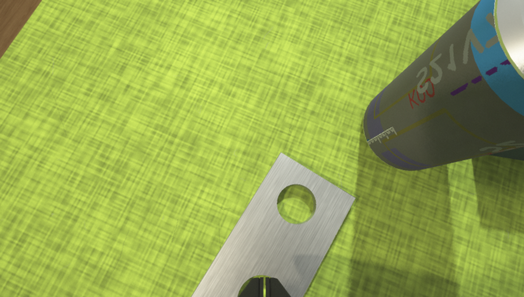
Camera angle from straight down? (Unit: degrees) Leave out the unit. 13
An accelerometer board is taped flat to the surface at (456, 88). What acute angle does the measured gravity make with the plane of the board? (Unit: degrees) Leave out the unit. 0
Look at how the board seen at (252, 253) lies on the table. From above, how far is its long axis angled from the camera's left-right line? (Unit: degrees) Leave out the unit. 58
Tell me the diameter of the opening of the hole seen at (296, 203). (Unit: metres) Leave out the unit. 0.03
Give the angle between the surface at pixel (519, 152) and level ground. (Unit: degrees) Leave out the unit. 90
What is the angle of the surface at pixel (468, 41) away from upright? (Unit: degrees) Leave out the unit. 0
